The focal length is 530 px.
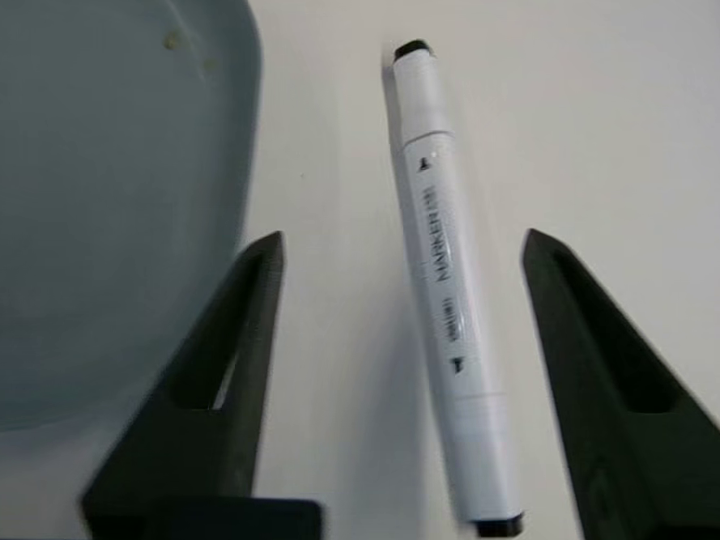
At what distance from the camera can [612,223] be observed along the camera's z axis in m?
0.198

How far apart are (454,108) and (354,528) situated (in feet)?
0.435

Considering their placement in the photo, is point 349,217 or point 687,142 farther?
point 687,142

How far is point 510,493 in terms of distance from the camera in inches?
5.39

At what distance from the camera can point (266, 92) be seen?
14.8 centimetres

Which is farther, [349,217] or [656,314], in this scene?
[656,314]

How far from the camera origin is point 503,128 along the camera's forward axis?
0.609 ft

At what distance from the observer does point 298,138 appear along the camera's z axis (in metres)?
0.149

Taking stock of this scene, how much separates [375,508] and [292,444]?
0.089ft

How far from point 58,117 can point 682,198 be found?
9.30 inches

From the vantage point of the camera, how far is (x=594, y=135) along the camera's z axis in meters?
0.211

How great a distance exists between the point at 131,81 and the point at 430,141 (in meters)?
0.087

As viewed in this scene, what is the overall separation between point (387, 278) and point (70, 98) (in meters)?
0.094

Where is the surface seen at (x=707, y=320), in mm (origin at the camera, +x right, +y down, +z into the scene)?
(137, 20, 207)

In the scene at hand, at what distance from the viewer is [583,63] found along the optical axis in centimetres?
22.6

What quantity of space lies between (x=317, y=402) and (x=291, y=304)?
2.6 cm

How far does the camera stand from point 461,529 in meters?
0.138

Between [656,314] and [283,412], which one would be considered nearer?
[283,412]

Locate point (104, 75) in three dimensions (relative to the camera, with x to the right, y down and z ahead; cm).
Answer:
(-6.6, -5.0, 13.3)

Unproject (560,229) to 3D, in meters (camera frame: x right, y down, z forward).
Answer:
(0.070, -0.014, 0.183)

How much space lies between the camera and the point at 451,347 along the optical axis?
0.148m

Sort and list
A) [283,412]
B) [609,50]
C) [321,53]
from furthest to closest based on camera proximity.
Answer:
[609,50]
[321,53]
[283,412]

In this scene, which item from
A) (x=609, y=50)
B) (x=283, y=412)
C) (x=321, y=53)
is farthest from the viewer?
(x=609, y=50)
